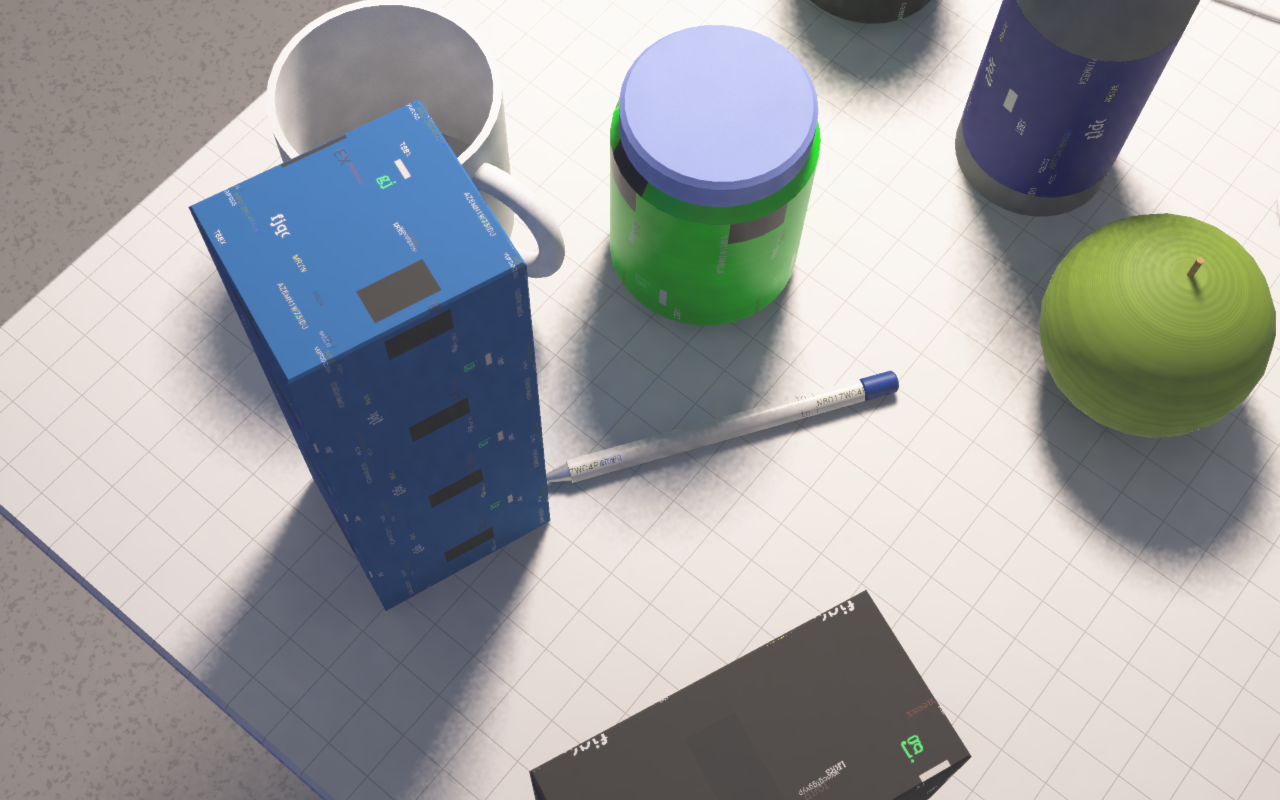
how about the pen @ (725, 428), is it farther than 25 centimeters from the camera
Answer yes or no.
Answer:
Yes
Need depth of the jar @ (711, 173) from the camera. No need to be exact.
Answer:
53 centimeters
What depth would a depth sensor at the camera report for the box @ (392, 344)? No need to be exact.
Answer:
41 centimeters
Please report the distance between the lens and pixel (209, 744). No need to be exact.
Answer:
138 centimeters
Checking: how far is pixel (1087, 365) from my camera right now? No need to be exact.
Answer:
56 centimeters
